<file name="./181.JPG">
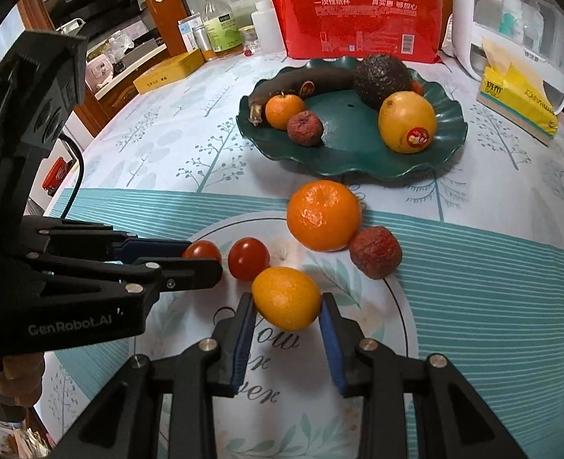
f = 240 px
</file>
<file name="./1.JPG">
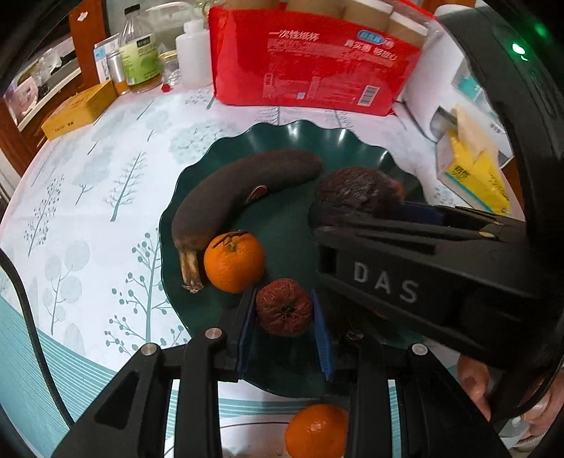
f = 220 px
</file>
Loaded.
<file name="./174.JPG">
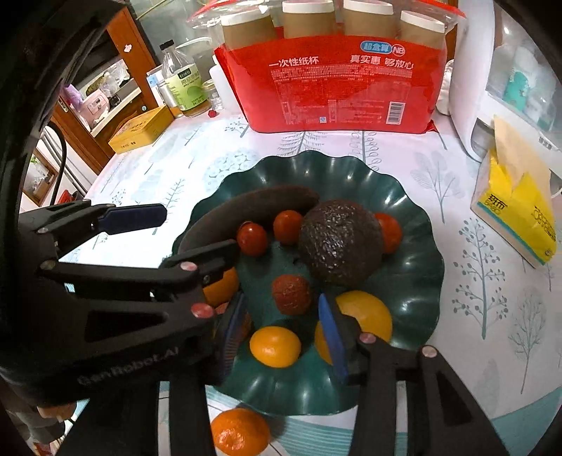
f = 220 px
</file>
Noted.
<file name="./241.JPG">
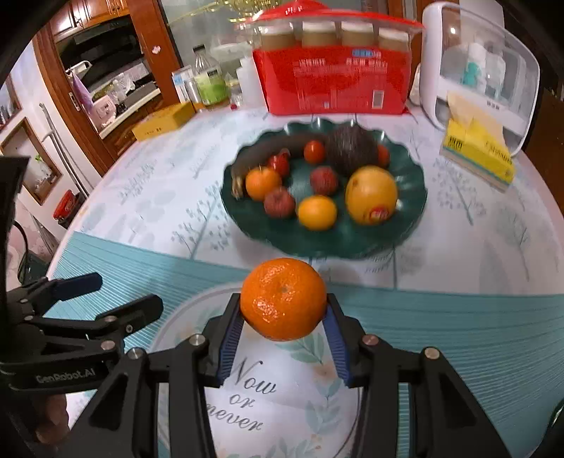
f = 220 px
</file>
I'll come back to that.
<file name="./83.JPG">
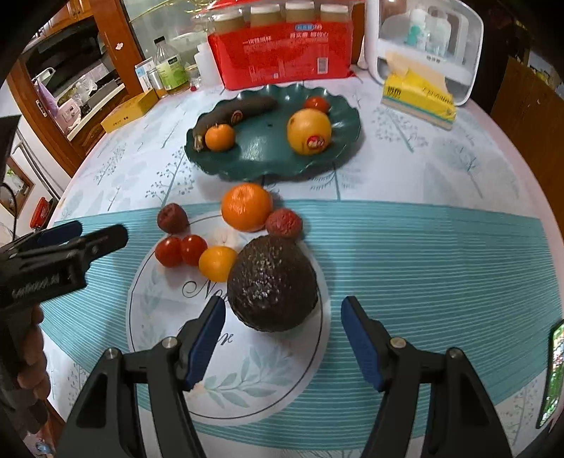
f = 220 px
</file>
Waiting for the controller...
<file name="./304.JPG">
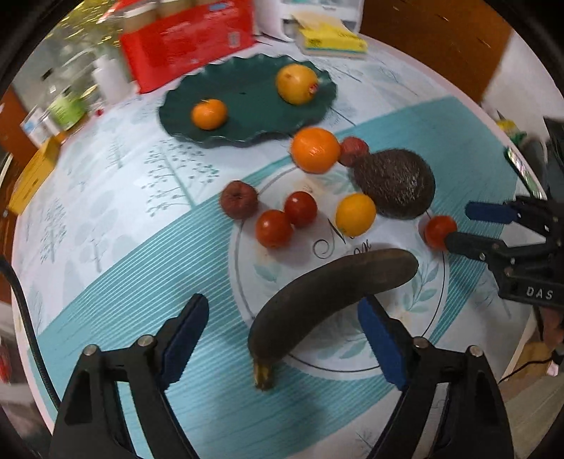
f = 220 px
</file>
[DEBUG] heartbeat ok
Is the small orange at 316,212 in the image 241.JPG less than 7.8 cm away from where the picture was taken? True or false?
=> false
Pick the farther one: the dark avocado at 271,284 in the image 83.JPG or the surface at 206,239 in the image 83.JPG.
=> surface at 206,239 in the image 83.JPG
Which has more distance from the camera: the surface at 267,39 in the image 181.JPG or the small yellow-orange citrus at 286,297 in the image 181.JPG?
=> surface at 267,39 in the image 181.JPG
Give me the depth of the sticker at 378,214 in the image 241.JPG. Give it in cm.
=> 17.8
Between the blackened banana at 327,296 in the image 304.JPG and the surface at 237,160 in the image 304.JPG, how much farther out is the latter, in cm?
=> 7.8
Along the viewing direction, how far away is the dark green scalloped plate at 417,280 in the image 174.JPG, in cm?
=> 14.3
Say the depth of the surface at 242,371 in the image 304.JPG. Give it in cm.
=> 13.7
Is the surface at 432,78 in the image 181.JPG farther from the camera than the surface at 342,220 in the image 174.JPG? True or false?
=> true
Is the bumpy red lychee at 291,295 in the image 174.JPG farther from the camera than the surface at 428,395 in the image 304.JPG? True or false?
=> true
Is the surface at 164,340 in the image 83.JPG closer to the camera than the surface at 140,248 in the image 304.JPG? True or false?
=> true
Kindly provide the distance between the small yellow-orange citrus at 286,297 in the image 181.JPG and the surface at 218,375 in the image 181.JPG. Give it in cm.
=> 4.5
